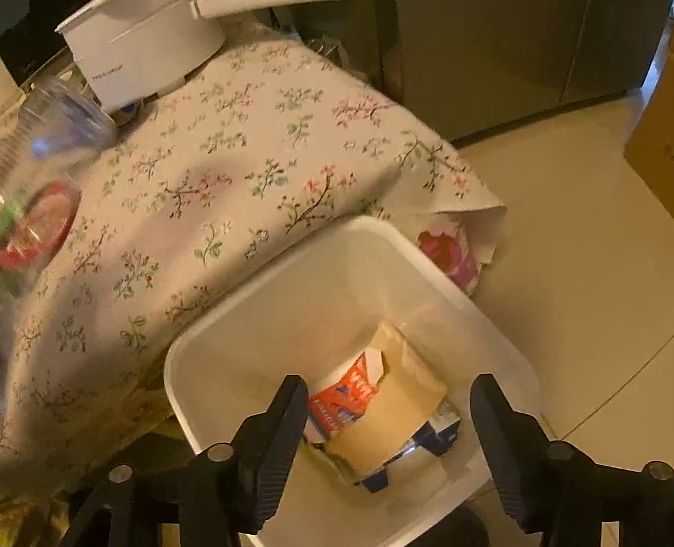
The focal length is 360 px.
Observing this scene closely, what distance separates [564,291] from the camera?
0.492m

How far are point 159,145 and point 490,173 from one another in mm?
568

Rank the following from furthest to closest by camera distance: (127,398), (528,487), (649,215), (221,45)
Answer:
(649,215)
(221,45)
(127,398)
(528,487)

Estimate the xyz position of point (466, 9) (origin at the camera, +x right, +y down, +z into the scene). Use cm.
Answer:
(16.7, -38.6, 39.2)

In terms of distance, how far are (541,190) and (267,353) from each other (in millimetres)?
566

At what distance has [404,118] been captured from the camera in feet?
0.913

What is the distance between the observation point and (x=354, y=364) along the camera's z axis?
0.467 metres

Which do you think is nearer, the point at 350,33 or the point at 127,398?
the point at 127,398

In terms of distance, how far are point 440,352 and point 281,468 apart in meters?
0.274

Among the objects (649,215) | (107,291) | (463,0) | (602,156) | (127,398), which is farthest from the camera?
(602,156)

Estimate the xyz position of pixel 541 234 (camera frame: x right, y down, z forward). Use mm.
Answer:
(349, -71, 547)

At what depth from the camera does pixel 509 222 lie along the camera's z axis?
22.40 inches

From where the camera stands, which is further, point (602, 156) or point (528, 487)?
point (602, 156)

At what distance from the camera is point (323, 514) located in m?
0.287

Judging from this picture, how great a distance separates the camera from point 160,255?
0.254 metres

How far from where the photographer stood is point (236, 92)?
359mm

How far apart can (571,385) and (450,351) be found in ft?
0.910

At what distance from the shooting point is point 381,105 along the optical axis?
11.52 inches

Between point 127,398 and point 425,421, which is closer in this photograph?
point 127,398

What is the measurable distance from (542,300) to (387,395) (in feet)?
0.932

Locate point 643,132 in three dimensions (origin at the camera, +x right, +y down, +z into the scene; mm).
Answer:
(625, -313, 507)

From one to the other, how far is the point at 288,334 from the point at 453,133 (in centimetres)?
48.0

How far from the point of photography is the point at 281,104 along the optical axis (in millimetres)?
323
